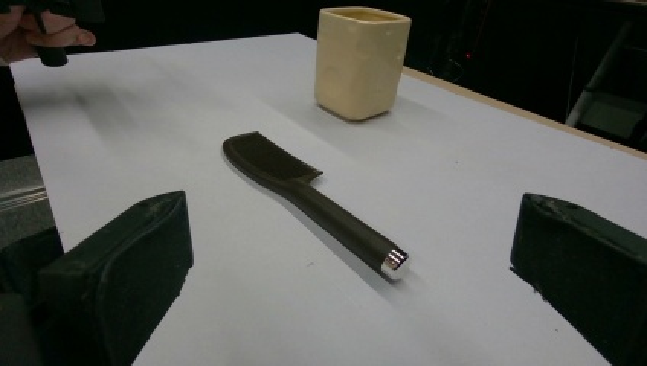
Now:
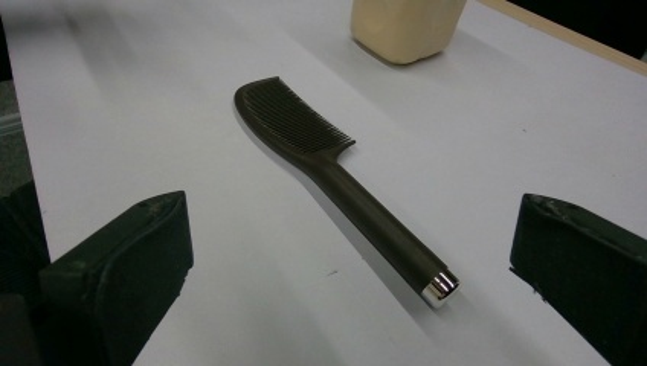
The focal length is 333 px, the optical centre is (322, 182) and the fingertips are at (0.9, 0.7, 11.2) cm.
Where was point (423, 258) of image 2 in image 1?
[378, 241]
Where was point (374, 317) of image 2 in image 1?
[345, 293]
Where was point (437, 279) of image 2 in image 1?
[390, 255]
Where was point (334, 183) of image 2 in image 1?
[307, 199]
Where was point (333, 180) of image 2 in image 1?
[306, 197]
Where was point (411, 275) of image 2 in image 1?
[371, 256]
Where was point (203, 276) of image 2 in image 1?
[200, 275]
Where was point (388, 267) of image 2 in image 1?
[353, 257]
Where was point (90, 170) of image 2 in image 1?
[100, 200]
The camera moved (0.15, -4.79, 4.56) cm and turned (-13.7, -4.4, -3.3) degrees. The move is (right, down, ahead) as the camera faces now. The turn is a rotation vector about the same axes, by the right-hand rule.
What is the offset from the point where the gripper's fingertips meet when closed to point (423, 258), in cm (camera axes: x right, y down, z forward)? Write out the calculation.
In image 1: (378, 241)
Lens distortion: small
With the camera's turn undone = (378, 241) rotated by (13.7, 4.4, 3.3) degrees = (403, 165)
Shift in y = 165 - 258 = -93 px
Pixels from centre = 165 - 182 = -17 px
Depth = (focal length * move down - pixels from centre * move ahead) / shift = (333 * (-4.79) - (-17) * 4.56) / (-93) = (-1595.07 - (-77.52)) / (-93) = -1517.55 / (-93) = 16.3 cm
Right of the camera = (x - centre x) * depth / focal length = (423 - 322) * 16.3 / 333 = 4.9 cm
Down from the camera = (y - centre y) * depth / focal length = (258 - 182) * 16.3 / 333 = 3.7 cm
From the fingertips = (right, down, depth) - fingertips = (4.9, 3.7, 16.3) - (0.9, 0.7, 11.2) = (4.0, 3.0, 5.1) cm
If I closed now, would that point be between the fingertips? no
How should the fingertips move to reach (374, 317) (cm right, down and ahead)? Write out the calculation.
In image 1: (345, 293)
Lens distortion: small
With the camera's turn undone = (345, 293) rotated by (13.7, 4.4, 3.3) degrees = (365, 212)
Shift in y = 212 - 317 = -105 px
Pixels from centre = 212 - 182 = 30 px
Depth = (focal length * move down - pixels from centre * move ahead) / shift = (333 * (-4.79) - 30 * 4.56) / (-105) = (-1595.07 - 136.8) / (-105) = -1731.87 / (-105) = 16.5 cm
Right of the camera = (x - centre x) * depth / focal length = (374 - 322) * 16.5 / 333 = 2.6 cm
Down from the camera = (y - centre y) * depth / focal length = (317 - 182) * 16.5 / 333 = 6.7 cm
From the fingertips = (right, down, depth) - fingertips = (2.6, 6.7, 16.5) - (0.9, 0.7, 11.2) = (1.7, 6.0, 5.3) cm
If I closed now, would that point be between the fingertips? no
